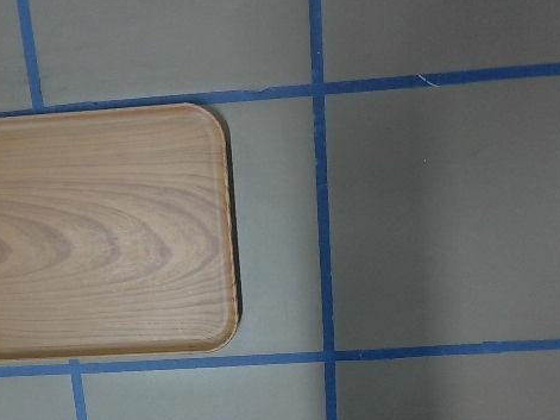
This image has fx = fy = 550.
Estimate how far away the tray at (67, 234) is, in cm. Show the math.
Real size: about 22.5 cm
Edge pixels: (51, 115), (69, 356)
Size in the image = sqrt((69 - 51)^2 + (356 - 115)^2) = 242 px
Depth = focal length * real size / size in the image = 550 * 22.5 / 242 = 51.1 cm
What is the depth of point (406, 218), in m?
0.486
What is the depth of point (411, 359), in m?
0.512
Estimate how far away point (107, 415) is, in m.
0.542
